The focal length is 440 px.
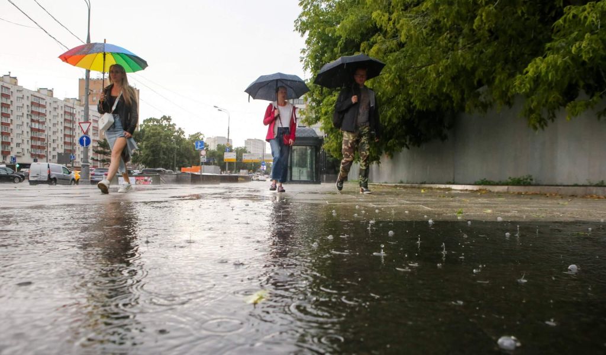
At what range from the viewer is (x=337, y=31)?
581 inches

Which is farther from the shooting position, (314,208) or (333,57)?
(333,57)

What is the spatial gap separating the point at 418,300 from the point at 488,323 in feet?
0.79

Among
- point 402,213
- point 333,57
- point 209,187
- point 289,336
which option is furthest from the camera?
point 333,57

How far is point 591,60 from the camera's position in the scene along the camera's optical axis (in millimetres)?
7594

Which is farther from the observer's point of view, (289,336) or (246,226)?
(246,226)

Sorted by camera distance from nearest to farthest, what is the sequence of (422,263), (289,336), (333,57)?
(289,336) → (422,263) → (333,57)

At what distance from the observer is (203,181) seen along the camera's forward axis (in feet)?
100

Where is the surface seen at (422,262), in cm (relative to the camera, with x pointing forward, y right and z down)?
(201, 55, 39)

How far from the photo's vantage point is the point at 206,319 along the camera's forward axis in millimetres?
1197

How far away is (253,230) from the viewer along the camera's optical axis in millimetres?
3111

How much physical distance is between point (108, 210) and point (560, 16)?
34.7ft

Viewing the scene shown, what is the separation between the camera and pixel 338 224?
3.52 metres

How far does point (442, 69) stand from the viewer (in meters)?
9.78

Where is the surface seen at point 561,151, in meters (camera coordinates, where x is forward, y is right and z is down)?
(10.54, 6.19, -0.62)

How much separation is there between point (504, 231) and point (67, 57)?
31.5 feet

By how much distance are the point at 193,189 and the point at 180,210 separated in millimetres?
6889

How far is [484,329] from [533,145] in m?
11.7

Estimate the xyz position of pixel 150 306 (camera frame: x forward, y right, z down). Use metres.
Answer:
(1.30, -0.45, 0.38)

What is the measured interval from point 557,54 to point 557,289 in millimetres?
7094

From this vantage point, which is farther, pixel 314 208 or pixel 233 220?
pixel 314 208

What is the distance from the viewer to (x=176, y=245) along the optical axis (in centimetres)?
241

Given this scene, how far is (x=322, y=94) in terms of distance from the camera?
834 inches
